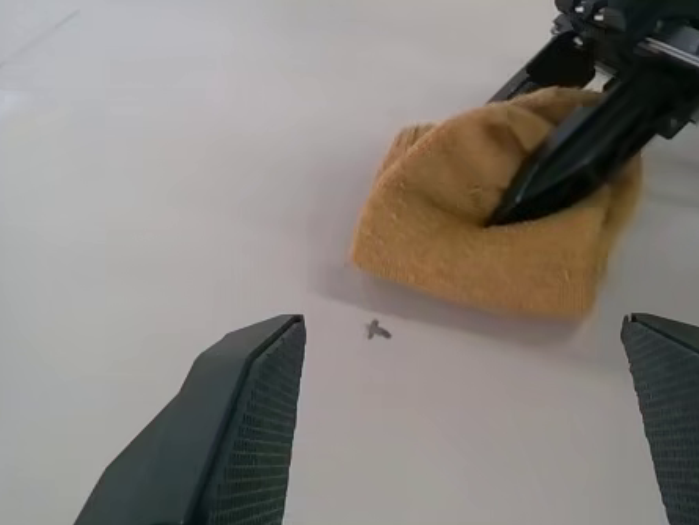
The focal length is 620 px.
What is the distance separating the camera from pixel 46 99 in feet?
0.933

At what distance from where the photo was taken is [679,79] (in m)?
0.188

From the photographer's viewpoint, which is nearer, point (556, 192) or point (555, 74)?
point (556, 192)

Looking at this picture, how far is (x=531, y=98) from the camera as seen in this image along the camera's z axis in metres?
0.206

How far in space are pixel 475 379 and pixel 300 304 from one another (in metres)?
0.060

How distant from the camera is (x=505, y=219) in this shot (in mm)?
201

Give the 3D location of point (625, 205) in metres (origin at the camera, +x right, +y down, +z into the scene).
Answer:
(0.098, -0.021, 0.213)

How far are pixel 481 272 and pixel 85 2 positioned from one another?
0.280 meters

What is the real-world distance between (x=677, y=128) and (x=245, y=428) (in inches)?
7.40

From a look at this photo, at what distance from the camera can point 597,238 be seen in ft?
0.642

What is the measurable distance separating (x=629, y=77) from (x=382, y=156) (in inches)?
3.82

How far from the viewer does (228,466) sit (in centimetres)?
6.6

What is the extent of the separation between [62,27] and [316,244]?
0.682 ft

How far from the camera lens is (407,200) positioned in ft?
0.656

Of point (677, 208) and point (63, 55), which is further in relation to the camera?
point (63, 55)

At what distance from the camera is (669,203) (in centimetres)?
23.3

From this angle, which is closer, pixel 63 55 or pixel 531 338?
pixel 531 338

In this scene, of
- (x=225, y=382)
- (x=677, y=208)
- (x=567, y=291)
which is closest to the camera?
(x=225, y=382)

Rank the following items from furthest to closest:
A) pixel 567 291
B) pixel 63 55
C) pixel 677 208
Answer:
1. pixel 63 55
2. pixel 677 208
3. pixel 567 291

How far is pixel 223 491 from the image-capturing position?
6.5 cm

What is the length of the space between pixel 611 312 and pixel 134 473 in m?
0.169

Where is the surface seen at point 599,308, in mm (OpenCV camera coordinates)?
(82, 15, 197)

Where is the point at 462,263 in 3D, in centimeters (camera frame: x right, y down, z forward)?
(3.6, 0.0, 19.5)
